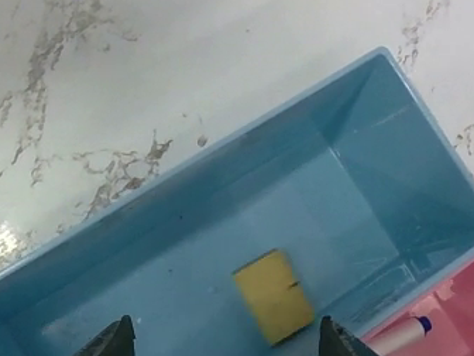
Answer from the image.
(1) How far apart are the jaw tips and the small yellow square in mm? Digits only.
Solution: 76
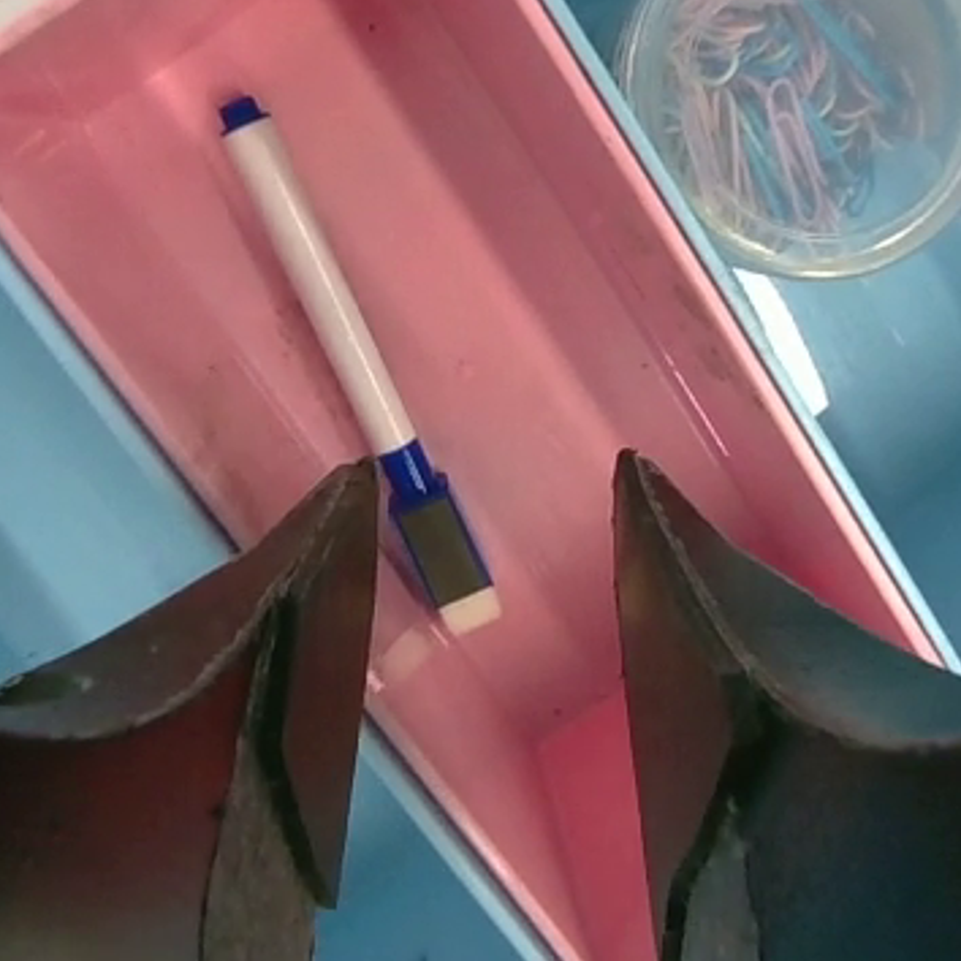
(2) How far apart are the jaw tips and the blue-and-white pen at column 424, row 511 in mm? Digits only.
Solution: 61
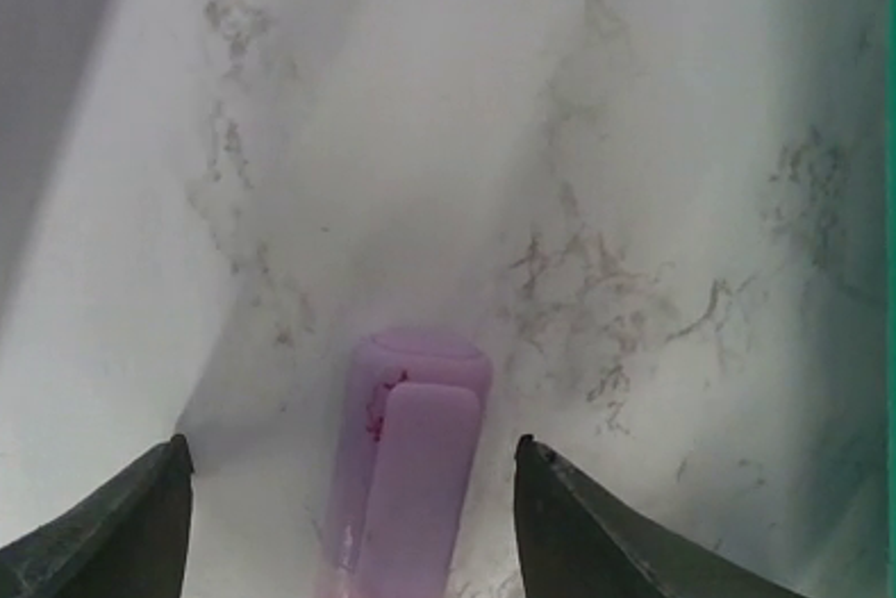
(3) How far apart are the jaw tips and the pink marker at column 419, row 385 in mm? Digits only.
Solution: 20
